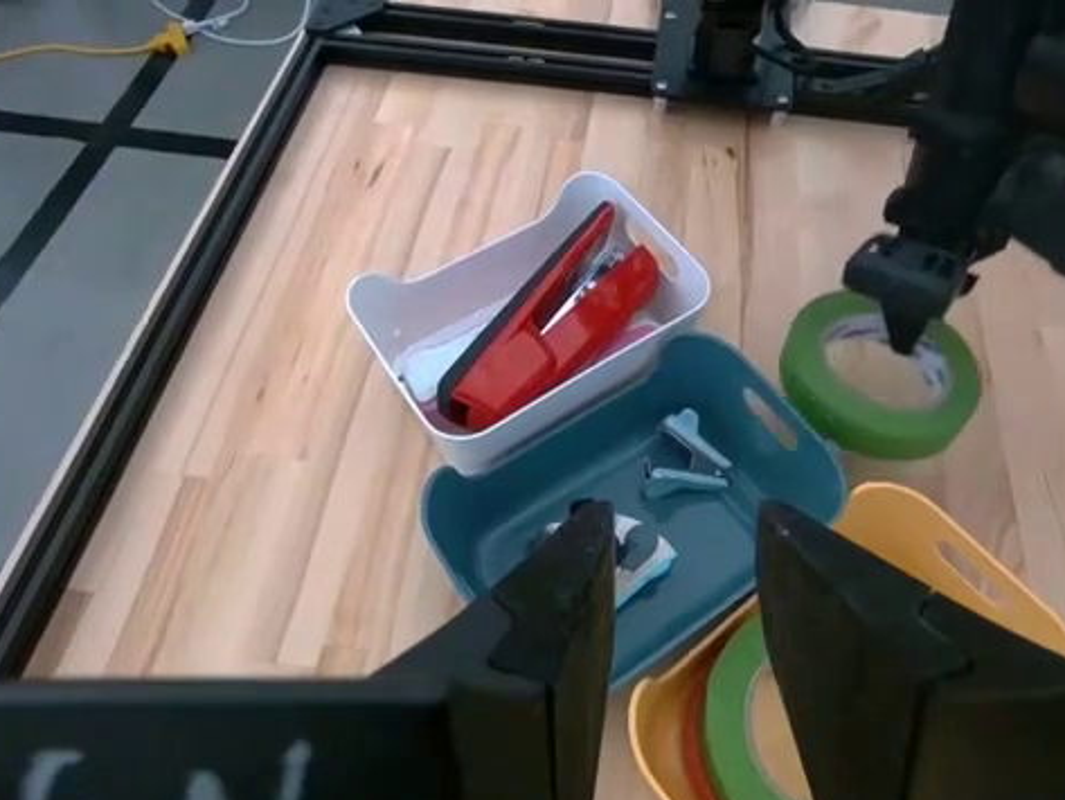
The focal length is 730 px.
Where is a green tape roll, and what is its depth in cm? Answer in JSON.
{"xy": [883, 431], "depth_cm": 41.5}
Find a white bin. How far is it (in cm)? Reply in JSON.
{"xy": [415, 314], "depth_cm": 47.9}
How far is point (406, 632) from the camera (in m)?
0.419
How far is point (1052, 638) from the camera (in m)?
0.360
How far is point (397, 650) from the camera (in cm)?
41.4
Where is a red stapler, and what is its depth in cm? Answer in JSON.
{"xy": [584, 294], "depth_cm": 46.3}
